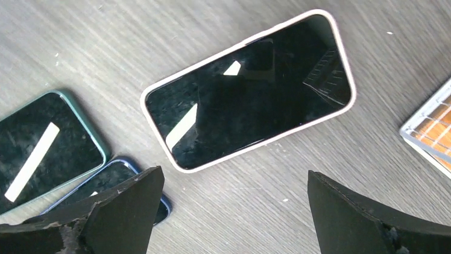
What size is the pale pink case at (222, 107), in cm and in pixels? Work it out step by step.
Actual size ≈ 15.4 cm
Edge pixels: (156, 137), (345, 53)
Size in pixels = √((345 - 156)² + (137 - 53)²) = 207 px
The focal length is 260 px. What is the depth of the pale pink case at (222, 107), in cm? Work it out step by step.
Distance = focal length × actual size / size in pixels = 260 × 15.4 / 207 = 19.3 cm
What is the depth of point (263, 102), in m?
0.198
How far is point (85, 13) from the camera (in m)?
0.188
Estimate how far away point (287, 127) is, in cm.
20.4
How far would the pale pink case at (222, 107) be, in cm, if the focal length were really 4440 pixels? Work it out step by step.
Distance = focal length × actual size / size in pixels = 4440 × 15.4 / 207 = 330.3 cm
